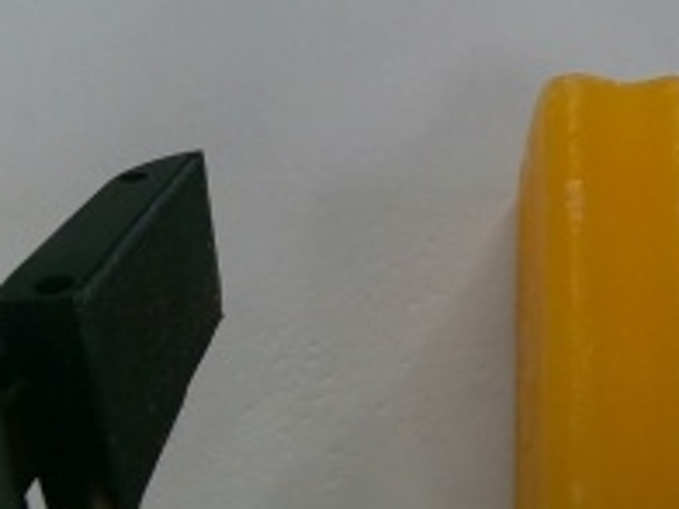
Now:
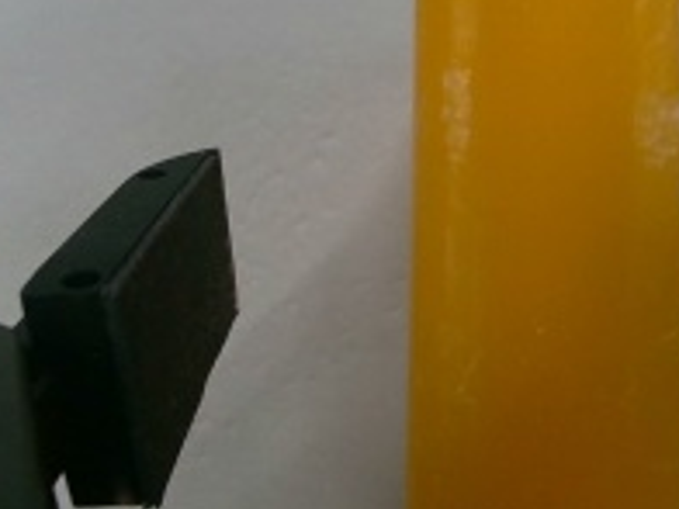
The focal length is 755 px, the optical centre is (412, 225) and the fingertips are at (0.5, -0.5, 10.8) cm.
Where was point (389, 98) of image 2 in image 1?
[478, 216]
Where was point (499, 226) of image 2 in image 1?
[599, 273]
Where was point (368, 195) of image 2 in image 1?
[464, 284]
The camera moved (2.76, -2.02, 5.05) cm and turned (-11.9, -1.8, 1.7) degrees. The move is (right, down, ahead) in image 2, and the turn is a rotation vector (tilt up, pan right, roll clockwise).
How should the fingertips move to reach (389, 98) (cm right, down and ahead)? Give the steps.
Same point in image 1: (478, 216)
Lens distortion: small
Corrected for the turn = (478, 216) rotated by (11.9, 1.8, -1.7) degrees = (501, 54)
Disparity in x = 501 − 389 = 112 px
Pixels from centre = 501 − 412 = 89 px
Depth = (focal length × move right − pixels from centre × move ahead) ÷ disparity = (755 × 2.76 − 89 × 5.05) ÷ 112 = (2083.8 − 449.45) ÷ 112 = 1634.35 ÷ 112 = 14.6 cm
Right of the camera = (x − centre x) × depth ÷ focal length = (389 − 412) × 14.6 ÷ 755 = -0.4 cm
Down from the camera = (y − centre y) × depth ÷ focal length = (98 − 225) × 14.6 ÷ 755 = -2.5 cm
From the fingertips = (right, down, depth) − fingertips = (-0.4, -2.5, 14.6) − (0.5, -0.5, 10.8) = (-0.9, -2.0, 3.8) cm
Is that point where the fingertips would close? no
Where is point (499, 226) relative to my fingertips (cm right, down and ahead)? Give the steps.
Same point in image 1: (599, 273)
Lens distortion: small
Corrected for the turn = (599, 273) rotated by (11.9, 1.8, -1.7) degrees = (625, 109)
Disparity in x = 625 − 499 = 126 px
Pixels from centre = 625 − 412 = 213 px
Depth = (focal length × move right − pixels from centre × move ahead) ÷ disparity = (755 × 2.76 − 213 × 5.05) ÷ 126 = (2083.8 − 1075.65) ÷ 126 = 1008.15 ÷ 126 = 8.0 cm
Right of the camera = (x − centre x) × depth ÷ focal length = (499 − 412) × 8.0 ÷ 755 = 0.9 cm
Down from the camera = (y − centre y) × depth ÷ focal length = (226 − 225) × 8.0 ÷ 755 = 0.0 cm
From the fingertips = (right, down, depth) − fingertips = (0.9, 0.0, 8.0) − (0.5, -0.5, 10.8) = (0.4, 0.5, -2.8) cm
Is that point where the fingertips would close? maybe
